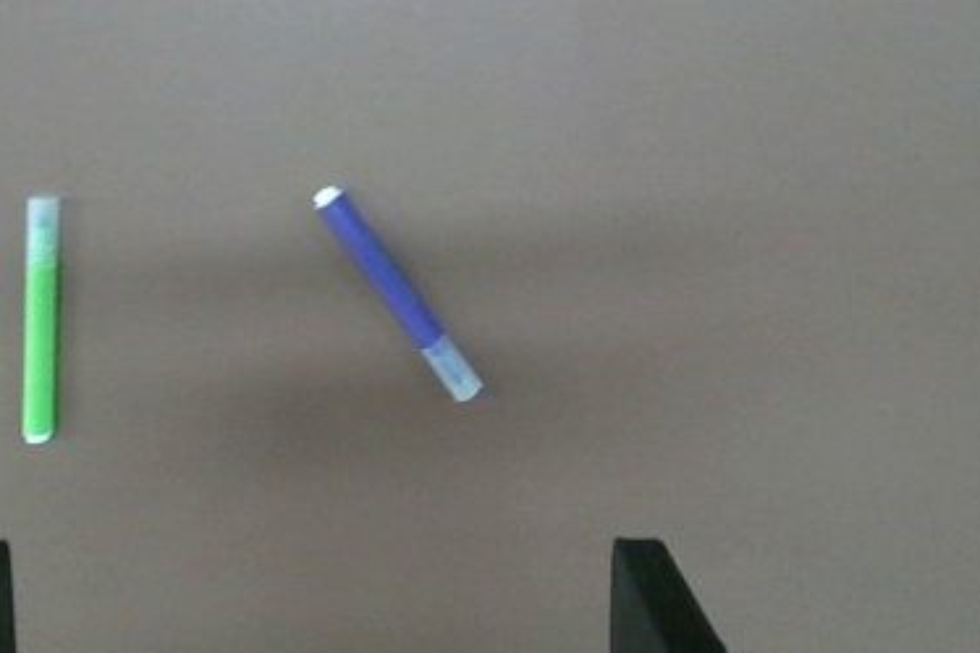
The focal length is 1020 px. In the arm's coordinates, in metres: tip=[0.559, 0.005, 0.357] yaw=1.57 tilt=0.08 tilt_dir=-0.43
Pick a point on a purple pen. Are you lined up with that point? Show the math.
Purple pen: at (331, 200)
Going straight down, the gripper lands at: (381, 185)
Offset right in the picture ≈ -0.025 m
Offset up in the picture ≈ -0.006 m
Picture right, in the arm's axes = (cos(yaw), sin(yaw)) = (cos(1.57), sin(1.57)) = (0.001, 1.000)
Picture up, in the arm's axes = (-sin(yaw), cos(yaw)) = (-1.000, 0.001)
Move = offset right * picture right + offset up * picture up = -0.025 * (0.001, 1.000) + (-0.006) * (-1.000, 0.001) = (0.006, -0.025) m
New position = tip + move = (0.559, 0.005) + (0.006, -0.025) = (0.565, -0.020) m
Distance to move = sqrt(0.006^2 + (-0.025)^2) = 0.026 m
Lined up (within 0.02 m)? 0.026 >= 0.02, so no
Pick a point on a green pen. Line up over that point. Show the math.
Green pen: at (40, 208)
Going straight down, the gripper lands at: (381, 185)
Offset right in the picture ≈ -0.178 m
Offset up in the picture ≈ -0.008 m
Picture right, in the arm's axes = (cos(yaw), sin(yaw)) = (cos(1.57), sin(1.57)) = (0.001, 1.000)
Picture up, in the arm's axes = (-sin(yaw), cos(yaw)) = (-1.000, 0.001)
Move = offset right * picture right + offset up * picture up = -0.178 * (0.001, 1.000) + (-0.008) * (-1.000, 0.001) = (0.008, -0.178) m
New position = tip + move = (0.559, 0.005) + (0.008, -0.178) = (0.567, -0.173) m
Distance to move = sqrt(0.008^2 + (-0.178)^2) = 0.178 m
Lined up before moving (within 0.02 m)? 0.178 >= 0.02, so no
